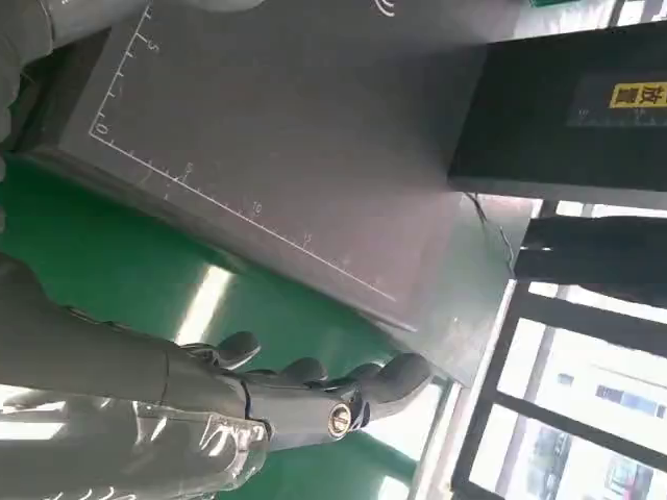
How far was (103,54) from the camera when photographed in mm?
147

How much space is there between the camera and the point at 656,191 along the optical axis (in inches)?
10.05

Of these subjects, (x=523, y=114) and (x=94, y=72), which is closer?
(x=94, y=72)

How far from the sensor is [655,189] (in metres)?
0.26

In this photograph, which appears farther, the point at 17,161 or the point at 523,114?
the point at 523,114

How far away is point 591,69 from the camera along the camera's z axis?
0.28m

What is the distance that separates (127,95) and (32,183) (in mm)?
51

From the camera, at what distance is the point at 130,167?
0.16 m

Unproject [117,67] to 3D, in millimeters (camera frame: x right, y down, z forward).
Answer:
(-74, -63, 151)

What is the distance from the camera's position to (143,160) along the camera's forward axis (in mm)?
165

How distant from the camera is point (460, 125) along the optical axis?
0.34 m

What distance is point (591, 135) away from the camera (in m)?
0.28

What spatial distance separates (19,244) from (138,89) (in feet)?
0.24

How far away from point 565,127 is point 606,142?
2.6cm

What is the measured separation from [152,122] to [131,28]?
0.03 meters

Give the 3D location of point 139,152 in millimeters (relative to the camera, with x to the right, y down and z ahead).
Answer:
(-72, -36, 163)

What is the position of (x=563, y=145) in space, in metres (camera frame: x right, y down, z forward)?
(0.143, -0.066, 0.288)

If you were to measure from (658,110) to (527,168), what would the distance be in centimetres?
7.2

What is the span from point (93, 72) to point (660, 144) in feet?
0.93

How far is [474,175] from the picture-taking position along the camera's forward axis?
12.65 inches
